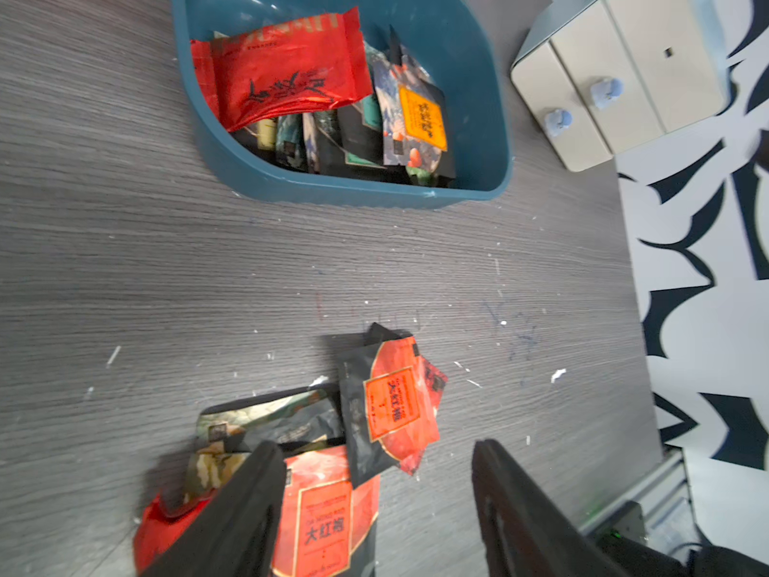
Query: For the tool to point directly at the red tea bag seen at <291, 67>, does it move up or down in the camera picture?
Result: up
Query: Straight-line distance, gripper fingertips to the orange label seen at <390, 389>? In centimetres, please. No need to be exact. Just the number.
Result: 14
Query: Is the red tea bag seen at <291, 67> beyond where the jaws end up after a 22 centimeters advance along their pointing direction? True or false?
Result: false
Query: In which direction and by how much should the end effector translate sideways to align with the red tea bag seen at <291, 67>? In centimetres, please. No need to be exact.
Result: 5 to the left
